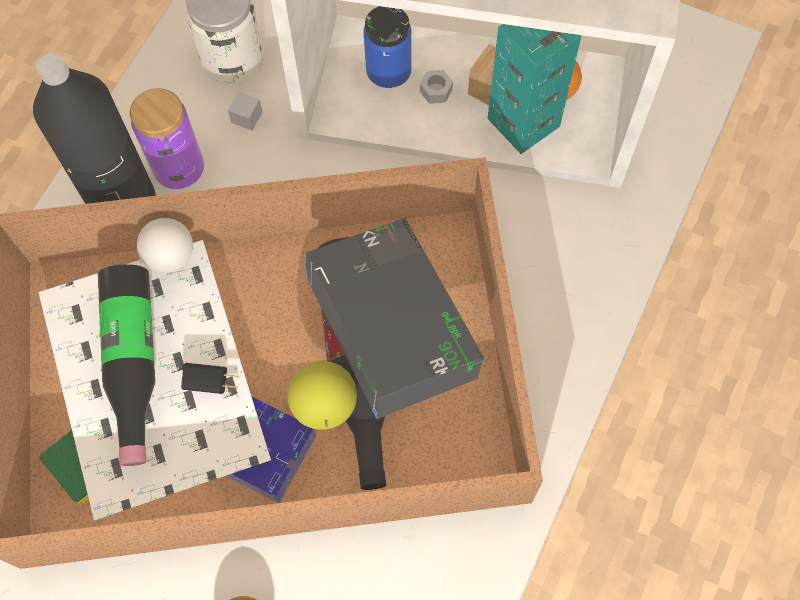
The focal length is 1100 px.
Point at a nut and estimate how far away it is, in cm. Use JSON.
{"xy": [438, 79], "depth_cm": 149.0}
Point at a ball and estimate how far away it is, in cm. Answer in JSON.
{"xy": [165, 245], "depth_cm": 130.8}
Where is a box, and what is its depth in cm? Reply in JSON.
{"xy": [392, 317], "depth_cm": 123.5}
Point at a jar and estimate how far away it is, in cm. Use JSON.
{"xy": [388, 46], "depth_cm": 140.6}
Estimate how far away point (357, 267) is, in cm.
126.5
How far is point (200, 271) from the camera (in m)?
1.364
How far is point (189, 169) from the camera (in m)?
1.424
